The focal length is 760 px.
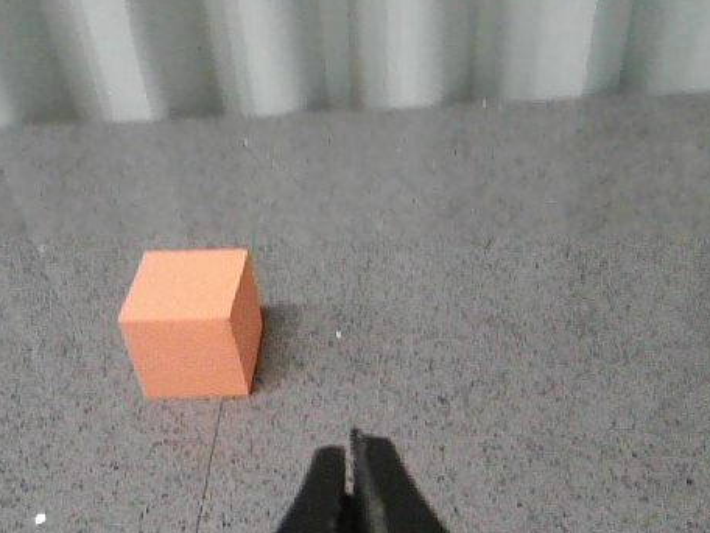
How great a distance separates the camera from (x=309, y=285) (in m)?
0.506

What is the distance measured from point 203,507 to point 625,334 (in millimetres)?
260

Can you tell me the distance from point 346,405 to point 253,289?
8.8 centimetres

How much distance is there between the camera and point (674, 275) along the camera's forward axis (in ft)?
1.628

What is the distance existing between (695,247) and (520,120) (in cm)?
20.6

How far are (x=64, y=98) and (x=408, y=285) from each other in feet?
1.415

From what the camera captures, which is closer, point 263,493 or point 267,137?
point 263,493

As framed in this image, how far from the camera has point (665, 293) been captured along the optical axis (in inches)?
19.03

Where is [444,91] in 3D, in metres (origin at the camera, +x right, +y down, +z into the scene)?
(0.081, -0.159, 0.707)

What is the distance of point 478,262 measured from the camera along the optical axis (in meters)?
0.515

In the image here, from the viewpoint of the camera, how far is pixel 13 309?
502 millimetres

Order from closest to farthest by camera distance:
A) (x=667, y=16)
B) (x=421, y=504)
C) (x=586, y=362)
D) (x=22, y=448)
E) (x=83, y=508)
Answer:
(x=421, y=504) → (x=83, y=508) → (x=22, y=448) → (x=586, y=362) → (x=667, y=16)

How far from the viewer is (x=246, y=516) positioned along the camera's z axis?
0.371 meters

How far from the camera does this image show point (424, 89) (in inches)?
27.57

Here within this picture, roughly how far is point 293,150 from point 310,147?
0.015 m

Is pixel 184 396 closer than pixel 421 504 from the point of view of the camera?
No

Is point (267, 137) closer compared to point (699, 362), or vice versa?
point (699, 362)

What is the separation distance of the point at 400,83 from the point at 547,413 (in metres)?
0.384

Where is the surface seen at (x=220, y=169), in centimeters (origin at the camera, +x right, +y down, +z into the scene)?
(-11.0, -8.0, 62.9)

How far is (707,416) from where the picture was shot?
40.6 cm

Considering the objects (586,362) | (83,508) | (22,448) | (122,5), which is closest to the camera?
(83,508)

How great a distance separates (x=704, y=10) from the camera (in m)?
0.674

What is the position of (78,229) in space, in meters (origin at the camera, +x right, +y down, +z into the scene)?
(-0.205, -0.027, 0.568)
